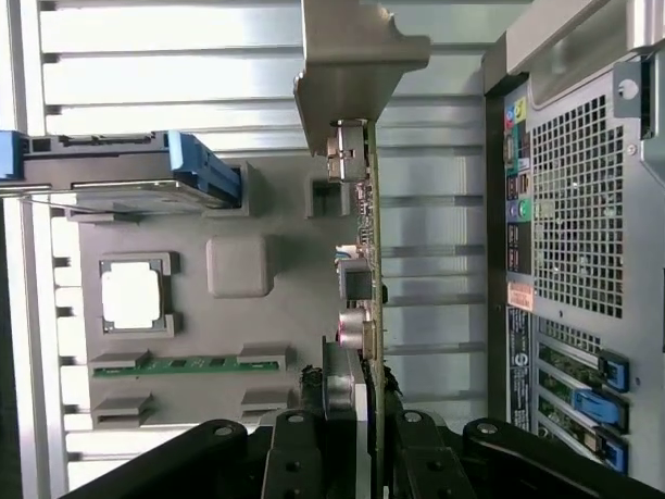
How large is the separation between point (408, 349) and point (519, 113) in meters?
0.196

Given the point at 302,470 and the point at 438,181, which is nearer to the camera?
the point at 302,470

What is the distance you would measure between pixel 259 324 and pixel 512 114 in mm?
248

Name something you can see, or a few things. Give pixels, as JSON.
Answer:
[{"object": "gpu", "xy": [372, 263]}]

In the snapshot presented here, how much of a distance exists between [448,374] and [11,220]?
37.1 cm

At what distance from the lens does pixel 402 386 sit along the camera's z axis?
34.8cm

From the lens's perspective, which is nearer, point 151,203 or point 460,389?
point 151,203

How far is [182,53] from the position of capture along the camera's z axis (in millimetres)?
335

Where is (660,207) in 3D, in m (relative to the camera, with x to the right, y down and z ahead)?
(0.139, -0.018, 0.181)

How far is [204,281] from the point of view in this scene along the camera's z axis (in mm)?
334

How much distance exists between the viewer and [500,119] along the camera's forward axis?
32.6 centimetres

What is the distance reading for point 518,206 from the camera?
309mm

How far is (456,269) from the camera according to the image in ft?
1.139

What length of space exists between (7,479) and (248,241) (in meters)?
1.498

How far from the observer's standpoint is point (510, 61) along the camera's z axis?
284 mm

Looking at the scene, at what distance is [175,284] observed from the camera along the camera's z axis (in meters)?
0.334

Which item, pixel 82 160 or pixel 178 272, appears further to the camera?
pixel 178 272

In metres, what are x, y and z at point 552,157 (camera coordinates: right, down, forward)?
(0.135, -0.057, 0.263)
